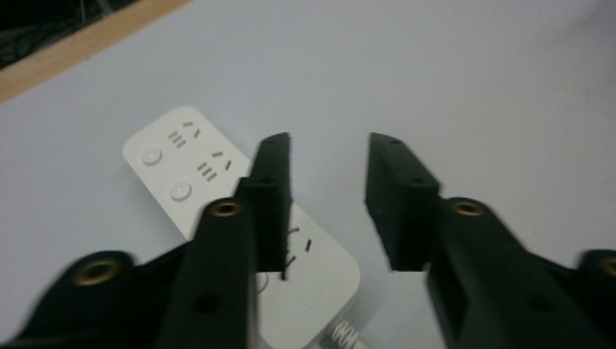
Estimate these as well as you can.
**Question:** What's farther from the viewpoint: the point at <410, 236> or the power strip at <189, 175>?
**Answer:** the power strip at <189, 175>

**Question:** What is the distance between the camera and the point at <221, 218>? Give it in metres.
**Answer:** 0.073 m

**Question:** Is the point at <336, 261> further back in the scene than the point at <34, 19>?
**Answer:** no

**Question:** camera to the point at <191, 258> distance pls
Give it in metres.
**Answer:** 0.062 m

